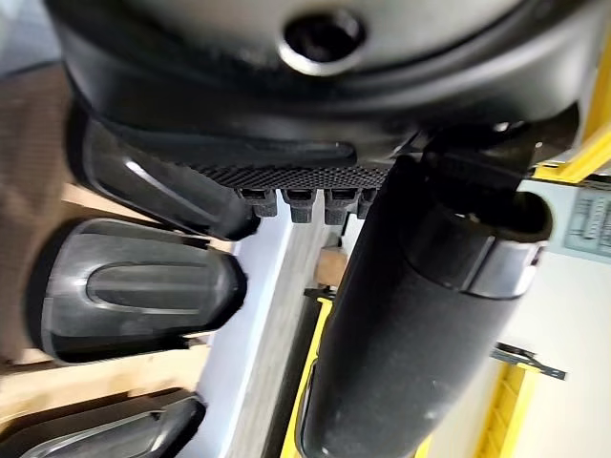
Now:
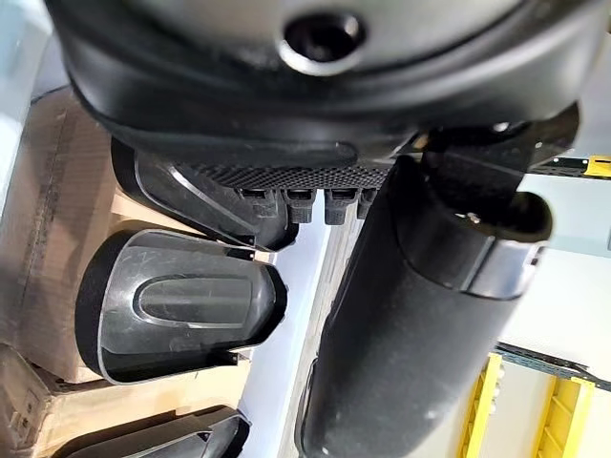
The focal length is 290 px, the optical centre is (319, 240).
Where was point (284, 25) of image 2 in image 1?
on the gripper
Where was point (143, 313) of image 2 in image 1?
[95, 298]
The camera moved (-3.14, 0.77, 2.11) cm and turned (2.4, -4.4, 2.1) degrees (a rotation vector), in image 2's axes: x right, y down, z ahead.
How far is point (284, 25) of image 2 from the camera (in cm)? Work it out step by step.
Same point in image 1: it moves with the camera, so can't triangulate
Estimated depth ≈ 4.4 cm
